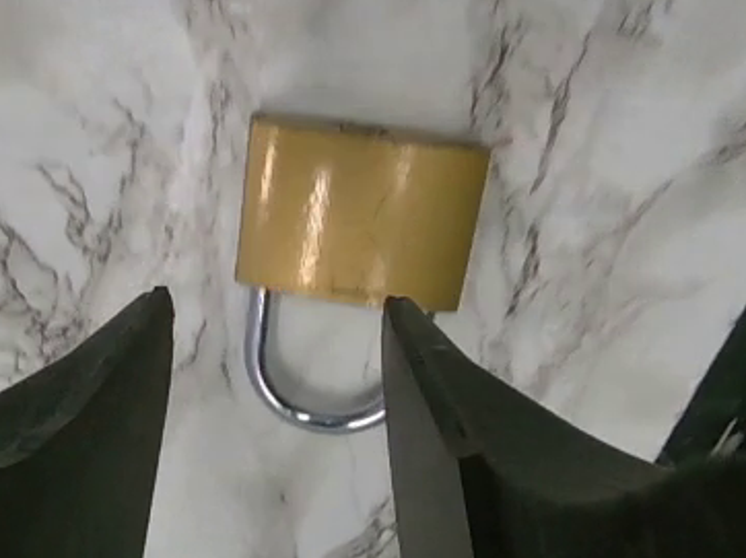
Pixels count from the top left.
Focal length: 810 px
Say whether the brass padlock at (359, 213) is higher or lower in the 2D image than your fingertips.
higher
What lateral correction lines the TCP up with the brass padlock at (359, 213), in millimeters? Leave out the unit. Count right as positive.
19
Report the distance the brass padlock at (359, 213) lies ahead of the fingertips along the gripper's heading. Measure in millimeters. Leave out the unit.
59
